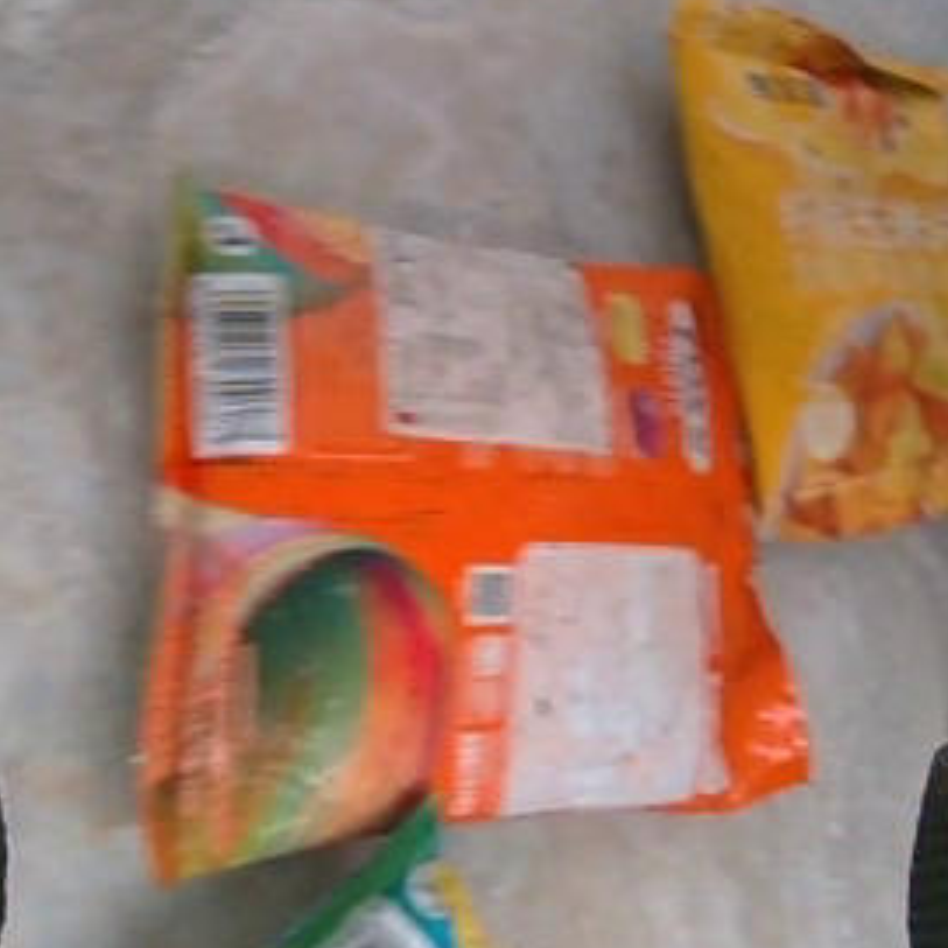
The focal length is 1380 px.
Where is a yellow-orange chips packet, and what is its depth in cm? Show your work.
Pixel: (883, 397)
Edges: (806, 21), (907, 522)
Apparent span = √((907 - 806)² + (522 - 21)²) = 511 px
Actual span ≈ 14.5 cm
Distance from the camera = focal length × actual span / apparent span = 1380 × 14.5 / 511 = 39.2 cm
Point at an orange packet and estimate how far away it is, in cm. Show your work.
Pixel: (456, 487)
Edges: (405, 235), (480, 815)
Apparent span = √((480 - 405)² + (815 - 235)²) = 585 px
Actual span ≈ 12.1 cm
Distance from the camera = focal length × actual span / apparent span = 1380 × 12.1 / 585 = 28.5 cm
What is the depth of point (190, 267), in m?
0.268
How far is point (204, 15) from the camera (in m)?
0.307
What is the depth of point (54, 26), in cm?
28.6
